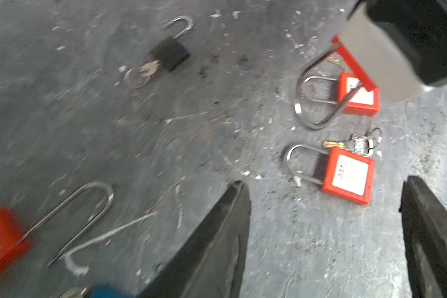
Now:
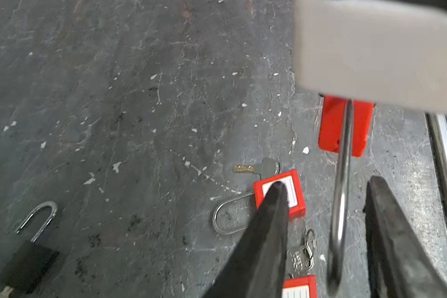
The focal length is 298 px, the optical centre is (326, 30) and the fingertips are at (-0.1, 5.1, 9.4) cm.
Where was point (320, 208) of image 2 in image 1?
[387, 118]
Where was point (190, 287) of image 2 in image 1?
[275, 123]
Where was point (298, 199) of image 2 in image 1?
[373, 102]
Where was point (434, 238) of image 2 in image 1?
out of view
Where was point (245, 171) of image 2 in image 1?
[333, 62]
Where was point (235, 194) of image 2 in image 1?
[321, 74]
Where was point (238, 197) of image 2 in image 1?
[323, 78]
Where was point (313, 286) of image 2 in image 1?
[371, 167]
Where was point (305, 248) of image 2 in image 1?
[368, 140]
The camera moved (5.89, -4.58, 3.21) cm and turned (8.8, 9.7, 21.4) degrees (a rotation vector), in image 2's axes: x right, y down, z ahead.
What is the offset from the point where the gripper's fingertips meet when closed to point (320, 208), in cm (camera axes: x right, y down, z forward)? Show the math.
In image 1: (387, 118)
Lens distortion: small, but non-square pixels can throw off triangulation
Depth ≈ 30.6 cm
Right of the camera ≈ -0.6 cm
Down from the camera ≈ 17.1 cm
From the fingertips = (right, down, depth) - fingertips = (-0.6, 17.1, 30.6) - (-0.1, 5.1, 9.4) = (-0.5, 12.0, 21.2) cm
Between the fingers? no
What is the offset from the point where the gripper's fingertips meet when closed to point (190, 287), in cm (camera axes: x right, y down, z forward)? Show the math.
In image 1: (275, 123)
Lens distortion: small, but non-square pixels can throw off triangulation
Depth ≈ 25.8 cm
Right of the camera ≈ -11.8 cm
Down from the camera ≈ 20.8 cm
From the fingertips = (right, down, depth) - fingertips = (-11.8, 20.8, 25.8) - (-0.1, 5.1, 9.4) = (-11.7, 15.7, 16.4) cm
Between the fingers? no
